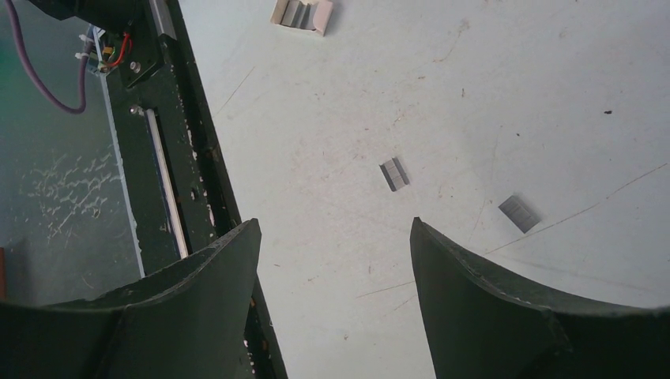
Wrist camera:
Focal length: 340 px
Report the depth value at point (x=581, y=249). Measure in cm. 23.0 cm
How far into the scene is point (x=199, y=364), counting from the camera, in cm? 8.3 cm
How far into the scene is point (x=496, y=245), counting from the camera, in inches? 9.9 in
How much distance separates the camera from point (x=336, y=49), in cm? 32.5 cm
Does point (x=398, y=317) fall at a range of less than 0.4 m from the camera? yes
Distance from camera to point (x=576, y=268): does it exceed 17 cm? yes
